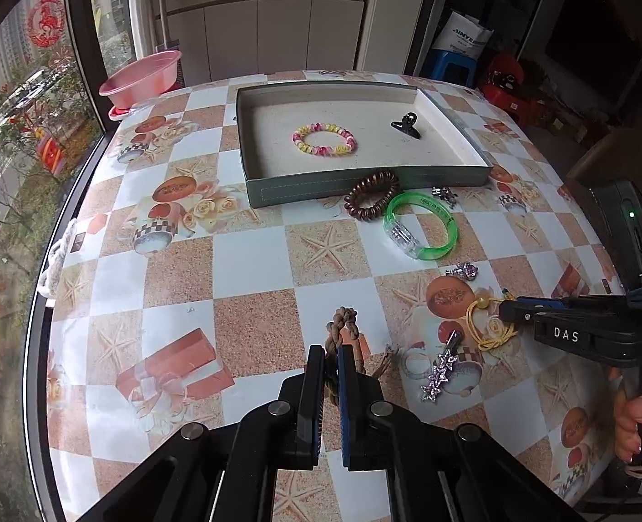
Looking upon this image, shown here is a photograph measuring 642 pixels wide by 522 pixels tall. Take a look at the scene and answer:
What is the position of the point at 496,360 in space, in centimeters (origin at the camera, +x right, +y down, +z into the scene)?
(15.3, 8.5, 20.0)

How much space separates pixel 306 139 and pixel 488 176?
234 mm

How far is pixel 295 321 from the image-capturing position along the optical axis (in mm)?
209

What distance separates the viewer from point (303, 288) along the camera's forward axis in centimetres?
22.4

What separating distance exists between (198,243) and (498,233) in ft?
1.048

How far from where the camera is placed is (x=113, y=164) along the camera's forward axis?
297 mm

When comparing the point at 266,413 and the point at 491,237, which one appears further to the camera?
the point at 491,237

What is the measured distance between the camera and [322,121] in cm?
34.6

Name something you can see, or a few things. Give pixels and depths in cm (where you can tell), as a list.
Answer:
- pink-and-yellow beaded bracelet [324,139]
- black clip [406,124]: 33.7 cm
- pink basin [143,79]: 73.8 cm
- brown braided cord bracelet [336,328]
- shallow grey-green tray [299,186]: 25.4 cm
- checked tablecloth [247,265]: 23.1 cm

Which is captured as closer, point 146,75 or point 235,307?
point 235,307

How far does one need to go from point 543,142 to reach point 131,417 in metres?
2.901

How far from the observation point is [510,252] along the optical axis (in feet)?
0.871

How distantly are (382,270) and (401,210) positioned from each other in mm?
77

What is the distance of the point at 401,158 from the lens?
0.318 m

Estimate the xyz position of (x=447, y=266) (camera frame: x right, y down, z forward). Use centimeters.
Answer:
(11.9, 0.4, 24.7)

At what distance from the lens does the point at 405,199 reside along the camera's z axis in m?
0.273

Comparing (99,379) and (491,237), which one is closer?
(99,379)

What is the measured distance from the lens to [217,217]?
0.839ft
